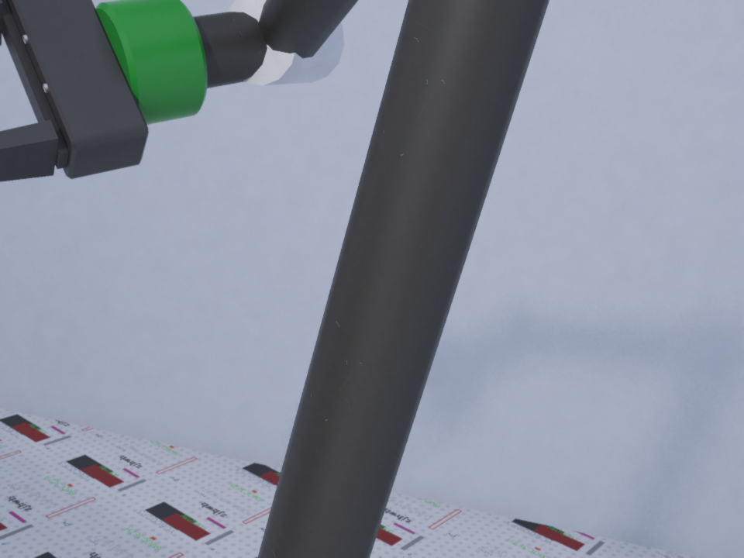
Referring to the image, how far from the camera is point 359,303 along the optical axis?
12.90 inches

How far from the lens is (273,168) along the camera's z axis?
2.382 meters

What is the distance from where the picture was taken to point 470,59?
0.964 feet

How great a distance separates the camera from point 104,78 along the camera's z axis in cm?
53.3

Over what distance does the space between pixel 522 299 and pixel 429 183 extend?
2.034 metres

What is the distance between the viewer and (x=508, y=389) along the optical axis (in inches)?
93.64

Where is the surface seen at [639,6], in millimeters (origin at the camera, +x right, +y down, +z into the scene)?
(589, -599, 2081)

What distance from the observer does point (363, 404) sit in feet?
1.108

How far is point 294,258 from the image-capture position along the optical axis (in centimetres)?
243.0

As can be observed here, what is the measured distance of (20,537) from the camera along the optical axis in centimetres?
215.9

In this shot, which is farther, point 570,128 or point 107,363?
point 107,363

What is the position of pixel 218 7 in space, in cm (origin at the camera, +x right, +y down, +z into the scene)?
(-37.4, -66.4, 231.1)

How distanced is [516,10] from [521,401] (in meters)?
2.148

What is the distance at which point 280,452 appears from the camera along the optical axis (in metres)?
2.584

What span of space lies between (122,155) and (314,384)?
0.250 metres

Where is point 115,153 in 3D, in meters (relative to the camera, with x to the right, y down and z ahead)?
(-0.144, -0.071, 0.533)

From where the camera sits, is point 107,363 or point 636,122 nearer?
point 636,122

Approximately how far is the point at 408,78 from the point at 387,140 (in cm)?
2.1

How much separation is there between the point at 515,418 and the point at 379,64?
94.0 centimetres

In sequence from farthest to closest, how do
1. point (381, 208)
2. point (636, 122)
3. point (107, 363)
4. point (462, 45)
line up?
point (107, 363) → point (636, 122) → point (381, 208) → point (462, 45)

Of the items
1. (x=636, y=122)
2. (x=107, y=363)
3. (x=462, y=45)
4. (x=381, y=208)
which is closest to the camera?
(x=462, y=45)

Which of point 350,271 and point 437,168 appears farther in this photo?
point 350,271

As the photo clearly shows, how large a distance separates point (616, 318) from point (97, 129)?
190.7cm
